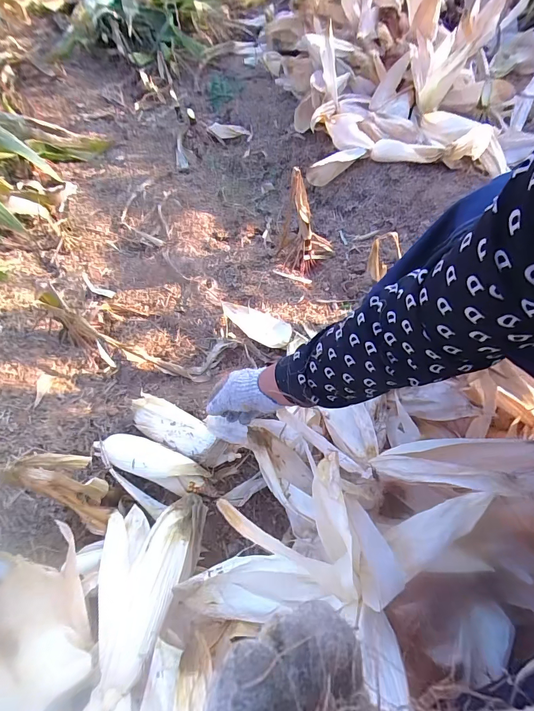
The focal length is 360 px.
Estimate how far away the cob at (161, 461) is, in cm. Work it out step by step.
Edges: (102, 441), (204, 485)
True size ≈ 20.6 cm
Size in the image = √((204 − 102)² + (485 − 441)²) = 111 px
Distance = focal length × true size ÷ size in the image = 360 × 20.6 ÷ 111 = 66.8 cm
